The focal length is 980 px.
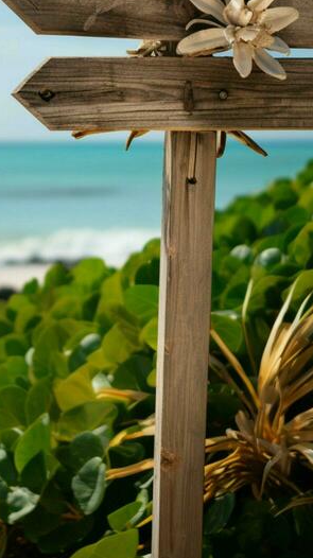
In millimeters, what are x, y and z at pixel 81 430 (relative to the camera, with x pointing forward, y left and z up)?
(2779, 210, -419)

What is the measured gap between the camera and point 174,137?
2.03 m

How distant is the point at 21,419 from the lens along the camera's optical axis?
291 cm

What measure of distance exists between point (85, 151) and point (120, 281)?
42.9 metres

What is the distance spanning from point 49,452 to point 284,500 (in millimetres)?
644

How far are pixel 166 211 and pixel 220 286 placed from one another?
1.01m

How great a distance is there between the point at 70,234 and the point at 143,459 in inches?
618

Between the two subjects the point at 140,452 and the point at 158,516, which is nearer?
the point at 158,516

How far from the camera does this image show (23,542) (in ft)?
9.98

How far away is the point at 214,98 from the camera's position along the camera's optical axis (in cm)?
200

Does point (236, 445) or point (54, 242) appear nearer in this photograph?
point (236, 445)

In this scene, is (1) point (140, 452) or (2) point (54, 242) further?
(2) point (54, 242)

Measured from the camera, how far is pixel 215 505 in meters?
2.46

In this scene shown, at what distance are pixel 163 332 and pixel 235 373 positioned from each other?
78 cm

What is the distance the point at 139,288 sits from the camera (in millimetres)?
2868

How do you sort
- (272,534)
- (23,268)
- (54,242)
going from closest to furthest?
(272,534), (23,268), (54,242)

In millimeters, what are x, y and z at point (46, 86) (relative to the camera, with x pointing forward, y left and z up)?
(1887, 214, 373)

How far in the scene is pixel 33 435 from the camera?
8.78ft

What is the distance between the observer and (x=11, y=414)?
9.57ft

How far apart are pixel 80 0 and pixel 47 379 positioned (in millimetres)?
1279

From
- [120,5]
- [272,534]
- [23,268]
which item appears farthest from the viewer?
[23,268]

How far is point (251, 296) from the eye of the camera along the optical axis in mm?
2814

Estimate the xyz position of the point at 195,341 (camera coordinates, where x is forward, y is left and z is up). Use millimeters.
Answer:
(2054, -81, -128)
